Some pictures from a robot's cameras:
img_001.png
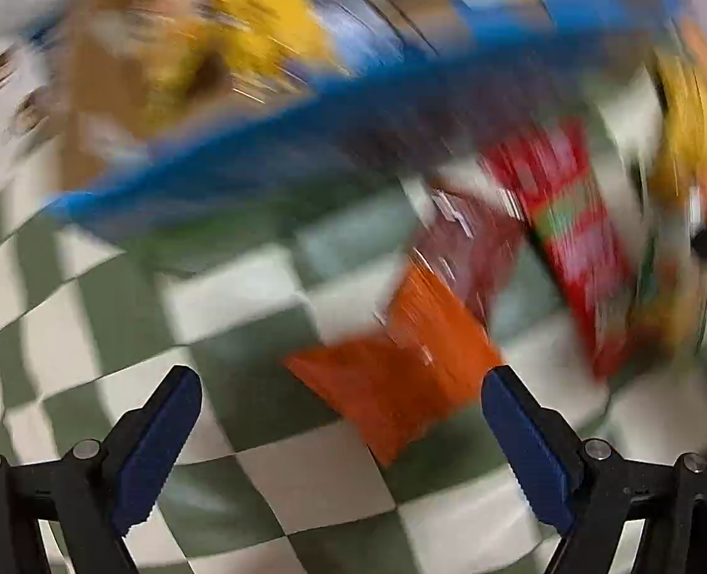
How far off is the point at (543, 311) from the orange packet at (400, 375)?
0.091 meters.
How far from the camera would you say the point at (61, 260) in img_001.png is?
0.228 meters.
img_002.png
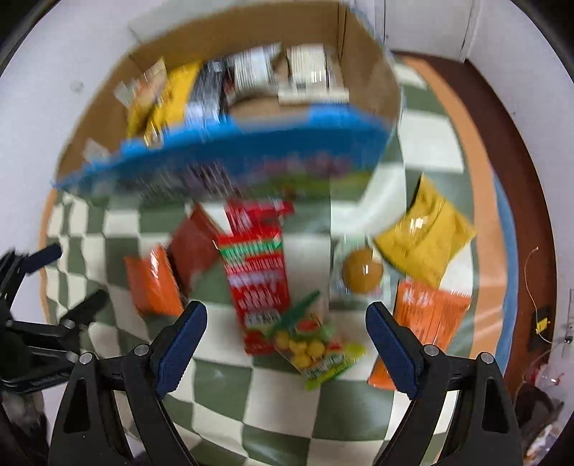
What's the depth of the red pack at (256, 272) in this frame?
0.204 meters.
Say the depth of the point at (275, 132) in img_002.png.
0.103 meters.
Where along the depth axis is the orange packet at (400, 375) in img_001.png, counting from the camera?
0.202 meters.
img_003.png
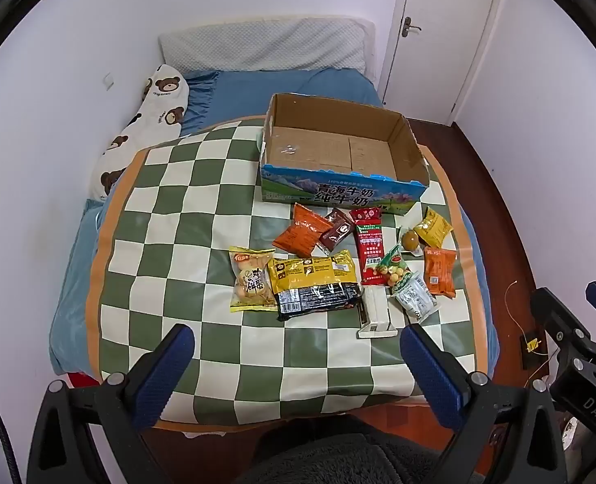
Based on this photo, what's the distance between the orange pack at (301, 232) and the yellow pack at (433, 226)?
0.362 meters.
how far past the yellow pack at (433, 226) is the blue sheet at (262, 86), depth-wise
0.835 meters.
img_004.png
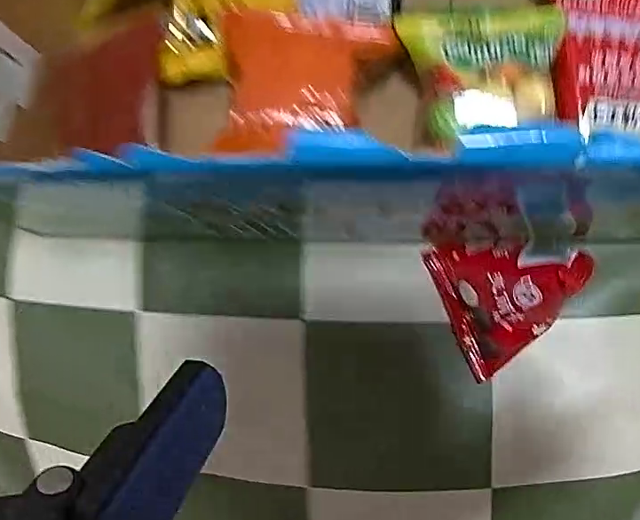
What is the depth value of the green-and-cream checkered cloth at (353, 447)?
0.221 meters.
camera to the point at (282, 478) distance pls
0.226 meters.
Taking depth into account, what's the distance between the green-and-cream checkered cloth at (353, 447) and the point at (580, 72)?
0.183 meters.
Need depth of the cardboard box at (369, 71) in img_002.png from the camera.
0.134 meters.
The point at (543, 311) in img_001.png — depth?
0.205 meters.
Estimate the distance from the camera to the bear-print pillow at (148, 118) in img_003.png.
1.136 meters.
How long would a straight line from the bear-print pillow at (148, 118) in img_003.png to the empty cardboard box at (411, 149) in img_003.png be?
1.371 meters.
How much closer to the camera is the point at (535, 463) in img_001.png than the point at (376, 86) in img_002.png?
0.048 meters.
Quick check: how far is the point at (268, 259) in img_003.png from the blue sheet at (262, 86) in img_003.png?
1.427 meters.
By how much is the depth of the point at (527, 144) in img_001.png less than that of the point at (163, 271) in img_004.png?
0.035 meters.
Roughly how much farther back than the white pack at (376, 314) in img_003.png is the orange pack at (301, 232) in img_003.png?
0.098 meters.
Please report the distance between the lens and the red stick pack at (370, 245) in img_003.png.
0.586 meters.
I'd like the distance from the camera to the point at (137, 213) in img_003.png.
0.565 meters.
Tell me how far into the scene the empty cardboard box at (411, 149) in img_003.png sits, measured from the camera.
0.624 meters.
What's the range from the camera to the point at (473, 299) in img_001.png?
0.204 meters.
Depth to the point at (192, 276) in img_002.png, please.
0.222 meters.
